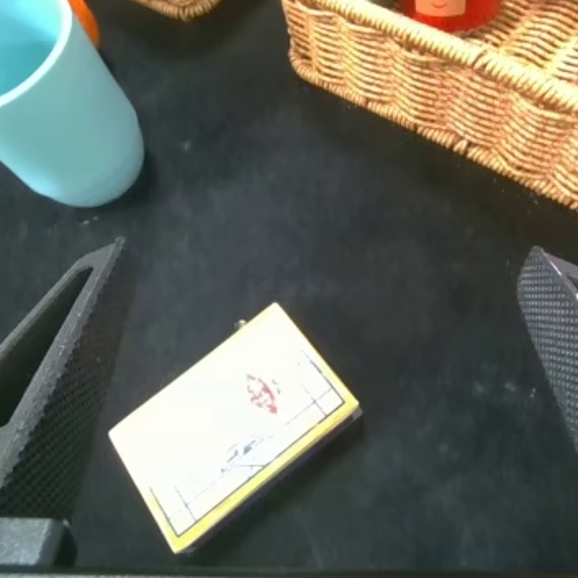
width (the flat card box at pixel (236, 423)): 6 cm
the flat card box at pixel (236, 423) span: 10 cm
